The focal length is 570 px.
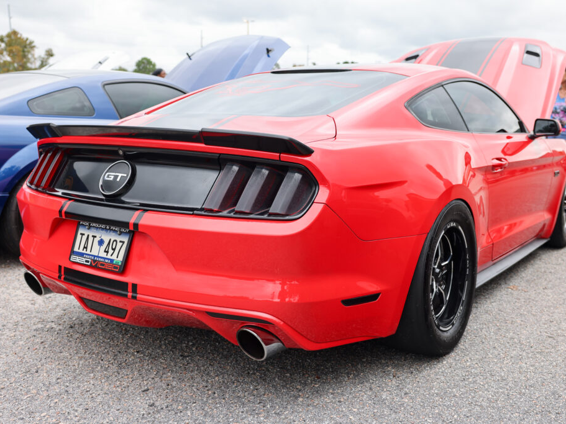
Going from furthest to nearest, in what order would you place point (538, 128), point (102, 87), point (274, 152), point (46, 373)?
point (102, 87) → point (538, 128) → point (46, 373) → point (274, 152)

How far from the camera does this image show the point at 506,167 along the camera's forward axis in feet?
10.5

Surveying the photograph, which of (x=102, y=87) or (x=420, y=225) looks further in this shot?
(x=102, y=87)

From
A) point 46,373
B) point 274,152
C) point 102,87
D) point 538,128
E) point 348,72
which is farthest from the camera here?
point 102,87

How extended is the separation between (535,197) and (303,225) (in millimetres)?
2436

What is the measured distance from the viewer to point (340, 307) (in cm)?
212

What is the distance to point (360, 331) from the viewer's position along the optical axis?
7.39 feet

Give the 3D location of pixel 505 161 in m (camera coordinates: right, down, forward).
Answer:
(1.26, -0.29, 3.17)

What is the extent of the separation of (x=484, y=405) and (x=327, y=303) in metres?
0.78

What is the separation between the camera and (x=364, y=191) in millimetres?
2118

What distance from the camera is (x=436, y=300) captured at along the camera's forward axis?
8.85ft

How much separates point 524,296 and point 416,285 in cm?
153

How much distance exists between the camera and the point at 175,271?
6.96ft

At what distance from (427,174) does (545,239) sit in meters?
2.49

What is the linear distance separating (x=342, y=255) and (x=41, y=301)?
6.99ft

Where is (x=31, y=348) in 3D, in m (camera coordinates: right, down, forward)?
(-1.20, 0.65, 2.74)

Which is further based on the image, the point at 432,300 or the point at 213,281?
the point at 432,300

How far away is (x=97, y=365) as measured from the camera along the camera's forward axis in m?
2.56

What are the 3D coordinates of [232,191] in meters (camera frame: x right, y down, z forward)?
(-0.18, -0.07, 2.08)

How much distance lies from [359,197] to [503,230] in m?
1.59

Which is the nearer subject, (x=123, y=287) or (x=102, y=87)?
(x=123, y=287)

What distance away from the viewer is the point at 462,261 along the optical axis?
274 centimetres

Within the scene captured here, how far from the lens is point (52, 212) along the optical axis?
7.97 ft
